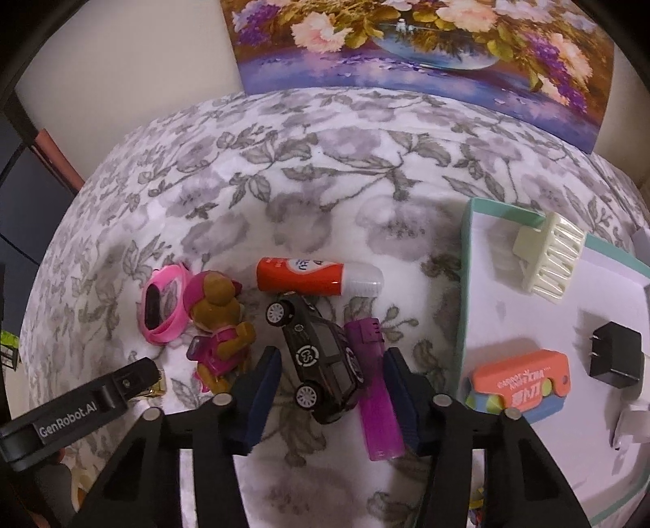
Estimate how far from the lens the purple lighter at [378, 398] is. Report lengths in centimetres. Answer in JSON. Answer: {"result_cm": 12.1}
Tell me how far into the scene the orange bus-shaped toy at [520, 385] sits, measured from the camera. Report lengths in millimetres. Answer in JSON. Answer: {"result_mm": 94}
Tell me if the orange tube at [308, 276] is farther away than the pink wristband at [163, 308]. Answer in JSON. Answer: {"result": false}
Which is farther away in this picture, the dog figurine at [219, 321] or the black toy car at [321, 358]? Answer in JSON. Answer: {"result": "dog figurine"}
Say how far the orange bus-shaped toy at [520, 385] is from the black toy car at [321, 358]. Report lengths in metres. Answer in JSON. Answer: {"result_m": 0.106}
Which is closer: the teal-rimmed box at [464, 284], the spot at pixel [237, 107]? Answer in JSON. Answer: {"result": "teal-rimmed box at [464, 284]"}
